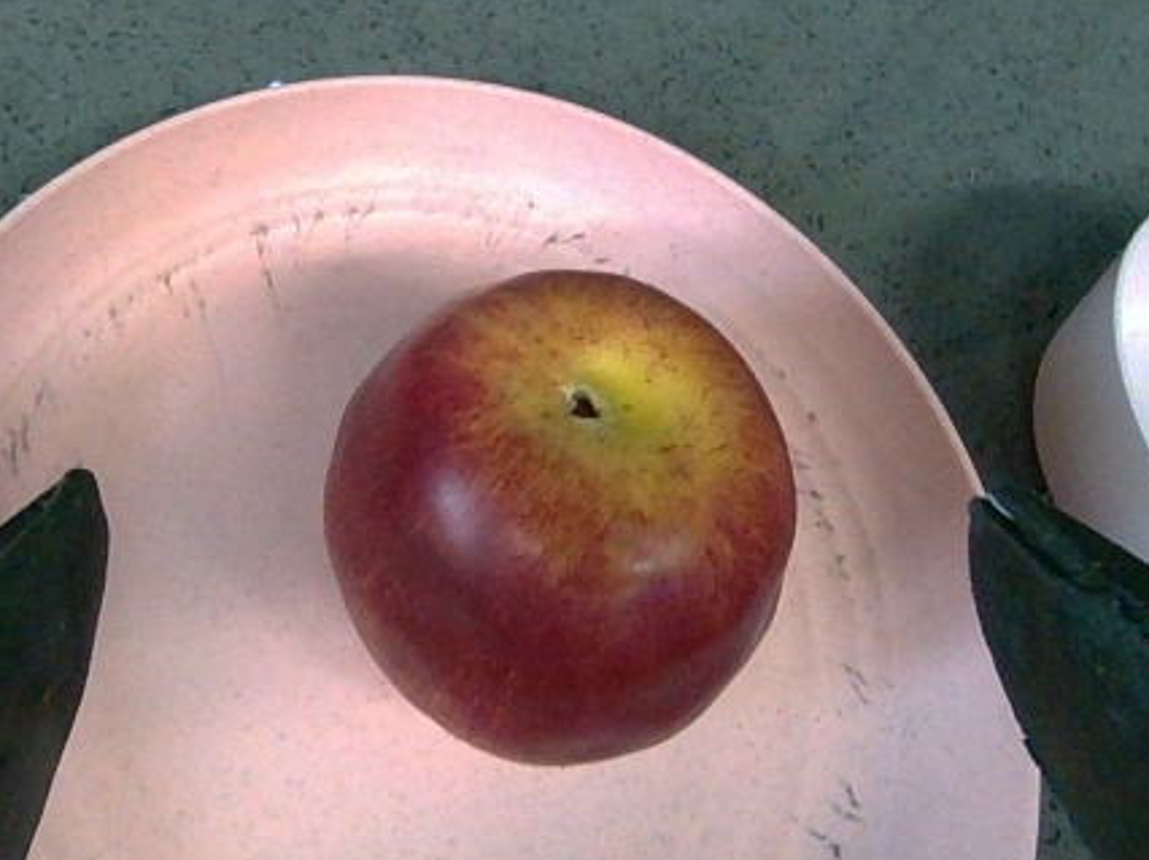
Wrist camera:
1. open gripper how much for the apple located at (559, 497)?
That'd be about 7.6 cm.
